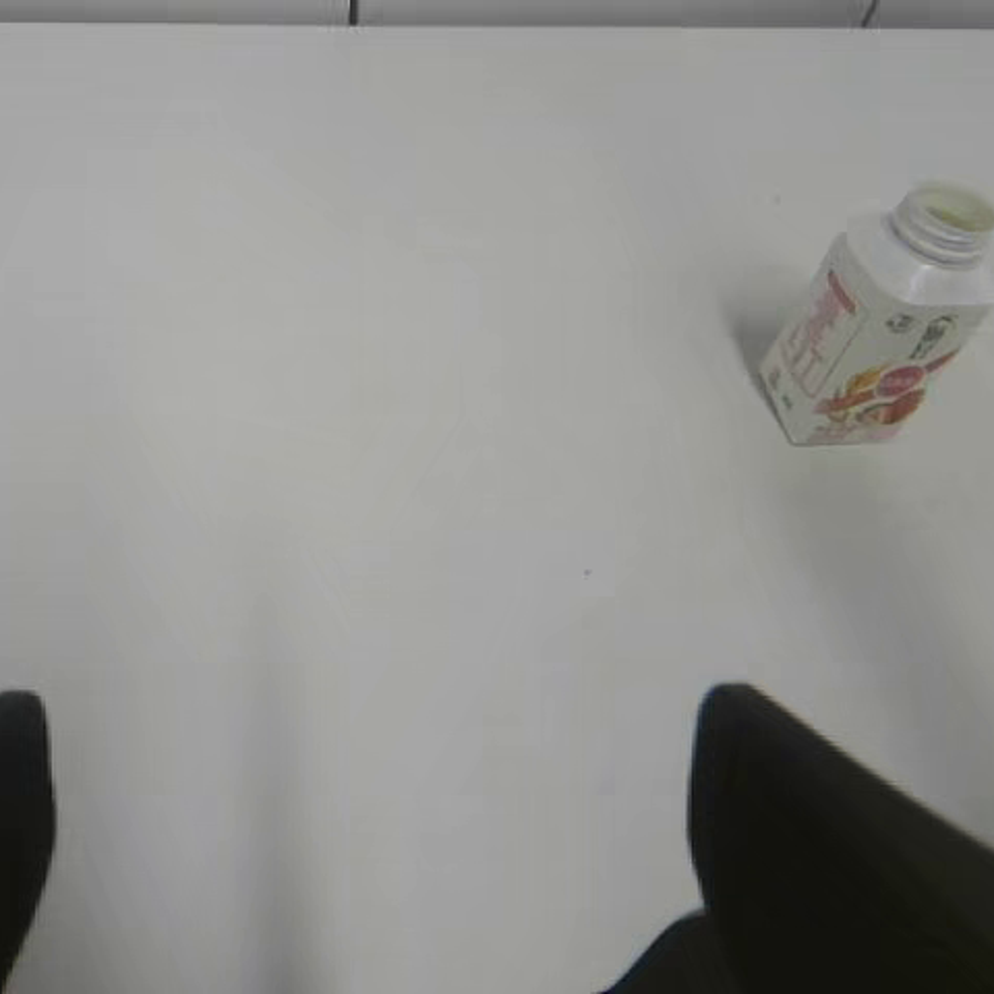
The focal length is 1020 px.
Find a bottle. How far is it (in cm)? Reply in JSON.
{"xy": [899, 295], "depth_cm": 40.9}
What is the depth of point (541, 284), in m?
0.534
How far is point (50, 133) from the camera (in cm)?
59.0
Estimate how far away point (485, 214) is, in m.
0.568
